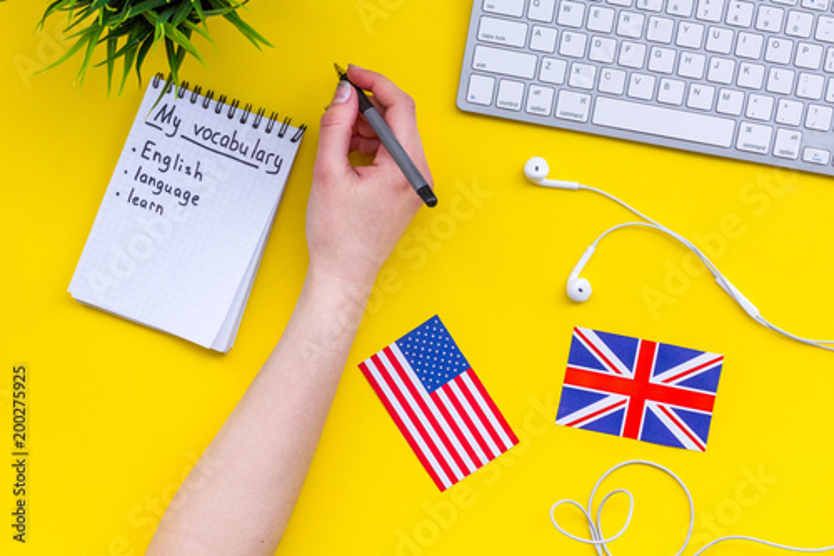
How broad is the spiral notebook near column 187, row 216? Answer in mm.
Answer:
107 mm.
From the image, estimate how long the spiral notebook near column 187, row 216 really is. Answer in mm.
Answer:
152 mm.
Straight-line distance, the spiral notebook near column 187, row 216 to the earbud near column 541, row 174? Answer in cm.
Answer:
22.8 cm.
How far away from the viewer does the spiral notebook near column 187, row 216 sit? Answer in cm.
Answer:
71.6 cm.
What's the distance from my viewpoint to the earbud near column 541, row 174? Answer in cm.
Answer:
71.0 cm.
